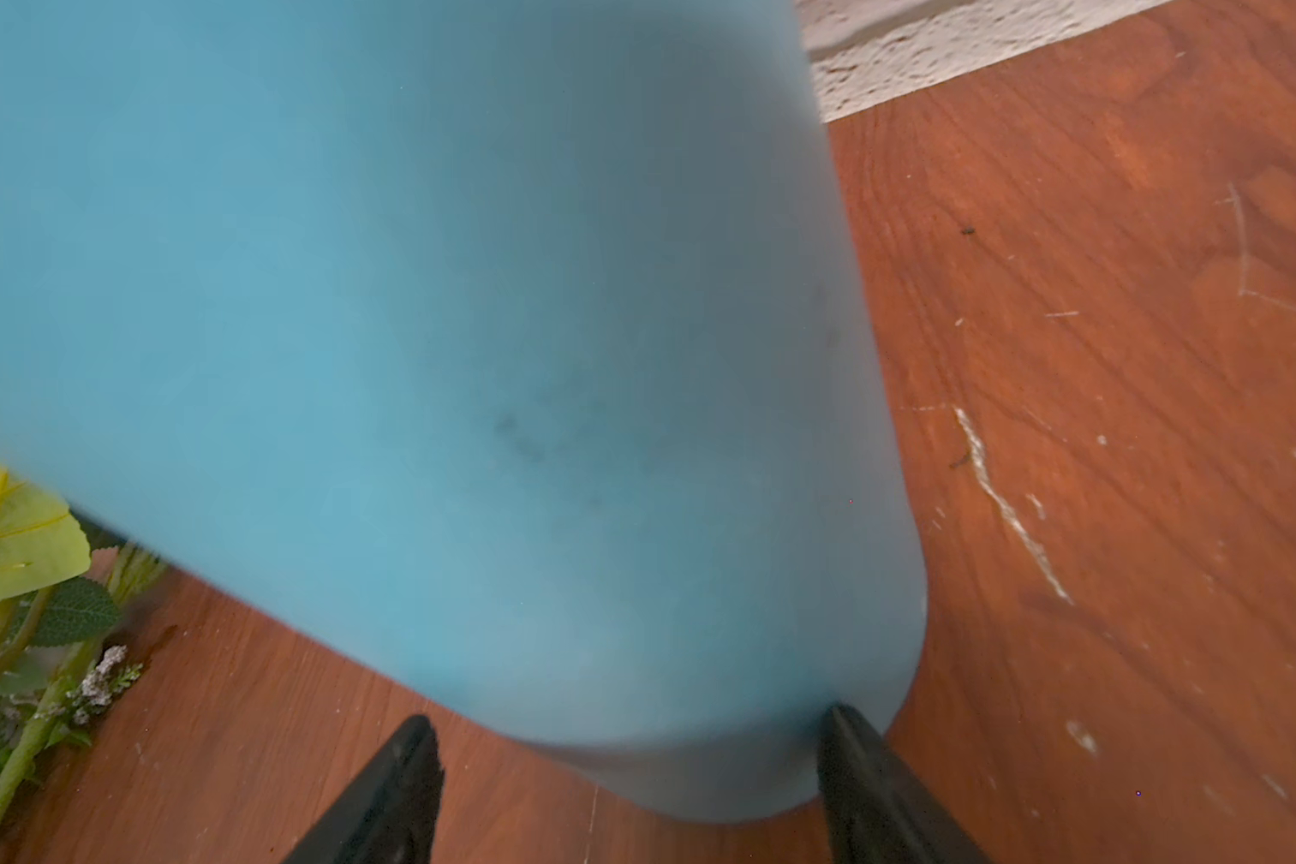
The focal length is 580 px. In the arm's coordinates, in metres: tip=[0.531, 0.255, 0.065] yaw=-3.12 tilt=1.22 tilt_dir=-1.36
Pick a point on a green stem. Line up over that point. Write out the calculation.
Green stem: at (36, 735)
Going straight down, the gripper lands at: (724, 796)
Error right in the picture ≈ -0.276 m
Error up in the picture ≈ 0.036 m
Picture right, in the arm's axes = (cos(yaw), sin(yaw)) = (cos(-3.12), sin(-3.12)) = (-1.000, -0.022)
Picture up, in the arm's axes = (-sin(yaw), cos(yaw)) = (0.022, -1.000)
Move = error right · picture right + error up · picture up = -0.276 · (-1.000, -0.022) + 0.036 · (0.022, -1.000) = (0.277, -0.030) m
Target = tip + move = (0.531, 0.255) + (0.277, -0.030) = (0.808, 0.225) m
Length of the move = √(0.277² + (-0.030)²) = 0.279 m
Lined up already (within 0.02 m)? 0.279 ≥ 0.02, so no
